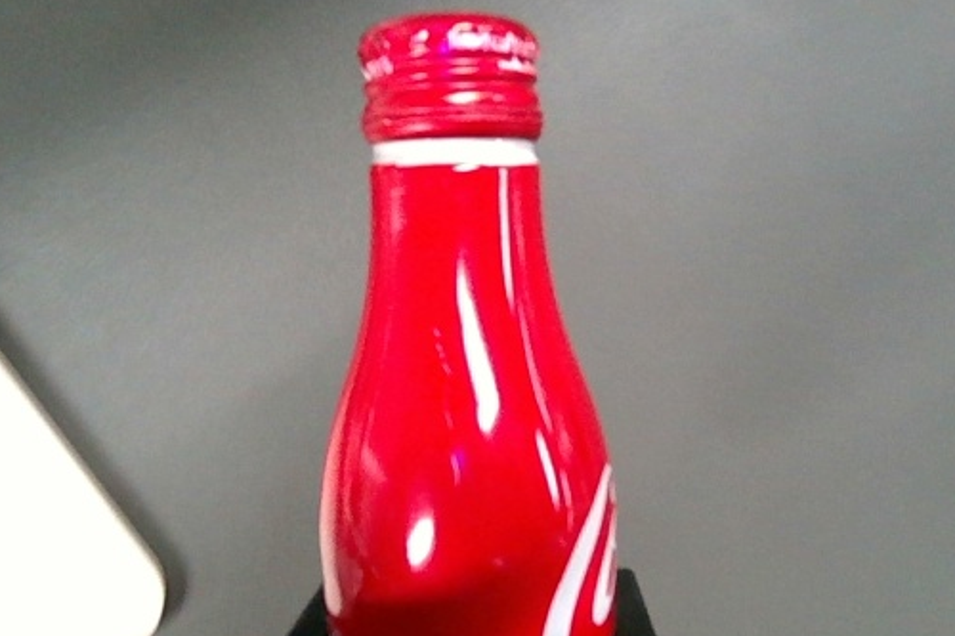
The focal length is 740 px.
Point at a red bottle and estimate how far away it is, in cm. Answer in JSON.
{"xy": [468, 514], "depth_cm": 10.5}
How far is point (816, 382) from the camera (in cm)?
44.2
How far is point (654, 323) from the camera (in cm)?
42.1
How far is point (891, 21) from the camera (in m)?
0.400
